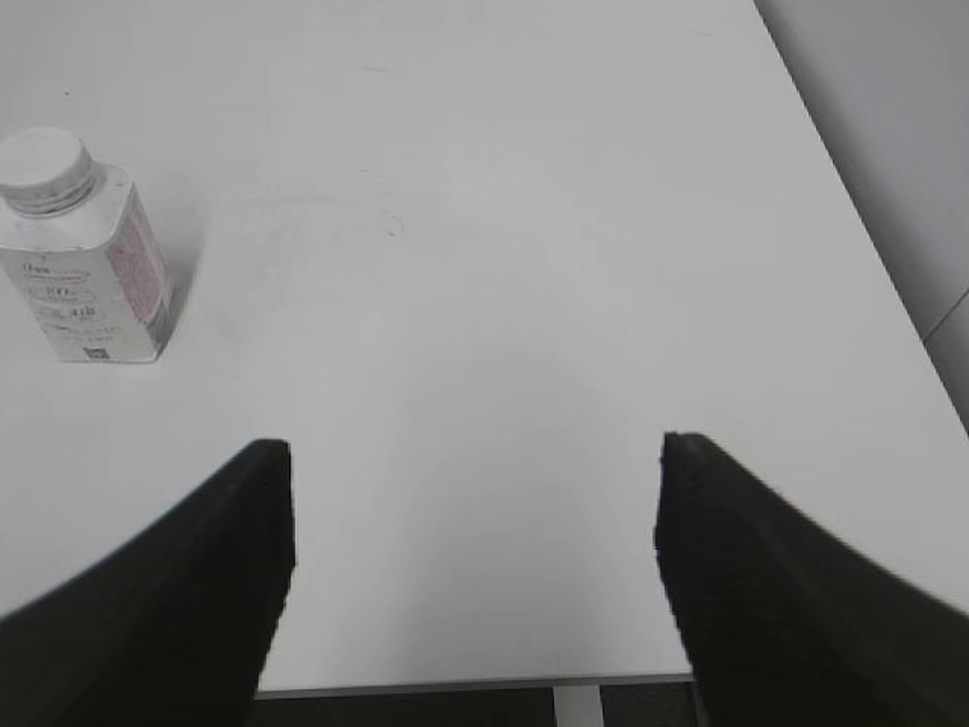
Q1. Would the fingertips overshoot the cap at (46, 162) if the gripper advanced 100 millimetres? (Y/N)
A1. N.

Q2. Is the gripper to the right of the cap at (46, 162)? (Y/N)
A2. Y.

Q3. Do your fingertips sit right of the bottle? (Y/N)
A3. Y.

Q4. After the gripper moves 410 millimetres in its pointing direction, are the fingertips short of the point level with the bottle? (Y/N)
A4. N.

